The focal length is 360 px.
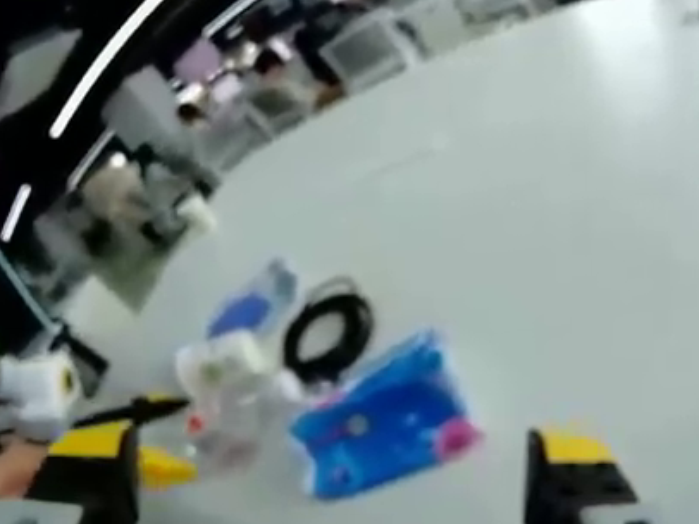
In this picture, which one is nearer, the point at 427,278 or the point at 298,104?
the point at 427,278

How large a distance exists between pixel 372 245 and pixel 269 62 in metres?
2.427

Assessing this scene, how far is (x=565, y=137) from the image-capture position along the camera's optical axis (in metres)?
0.382

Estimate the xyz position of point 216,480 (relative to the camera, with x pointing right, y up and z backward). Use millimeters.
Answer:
(-130, -219, -301)

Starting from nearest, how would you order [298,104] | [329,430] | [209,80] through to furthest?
1. [329,430]
2. [298,104]
3. [209,80]

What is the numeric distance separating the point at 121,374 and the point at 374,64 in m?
2.206

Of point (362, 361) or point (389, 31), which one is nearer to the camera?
point (362, 361)

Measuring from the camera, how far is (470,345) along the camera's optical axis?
0.275 meters

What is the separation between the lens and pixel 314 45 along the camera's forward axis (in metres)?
2.085

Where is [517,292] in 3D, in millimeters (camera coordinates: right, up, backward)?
(142, -25, -285)

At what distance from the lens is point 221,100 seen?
3.303m

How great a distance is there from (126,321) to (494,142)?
220.5cm

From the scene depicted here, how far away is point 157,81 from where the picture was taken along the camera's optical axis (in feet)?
13.014

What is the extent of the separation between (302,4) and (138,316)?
3139 millimetres

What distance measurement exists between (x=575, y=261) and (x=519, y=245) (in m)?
0.061

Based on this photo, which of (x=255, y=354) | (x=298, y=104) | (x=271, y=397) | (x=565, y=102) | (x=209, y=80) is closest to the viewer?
(x=271, y=397)

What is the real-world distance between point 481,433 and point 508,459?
0.095 feet

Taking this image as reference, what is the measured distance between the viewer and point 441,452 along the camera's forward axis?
218 millimetres

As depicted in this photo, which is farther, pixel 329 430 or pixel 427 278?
pixel 427 278

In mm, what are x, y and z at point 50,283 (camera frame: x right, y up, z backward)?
(-4109, -272, -3809)

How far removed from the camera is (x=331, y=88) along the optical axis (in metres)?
2.259

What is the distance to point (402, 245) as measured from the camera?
414 millimetres

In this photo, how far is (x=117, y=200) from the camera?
4174 millimetres
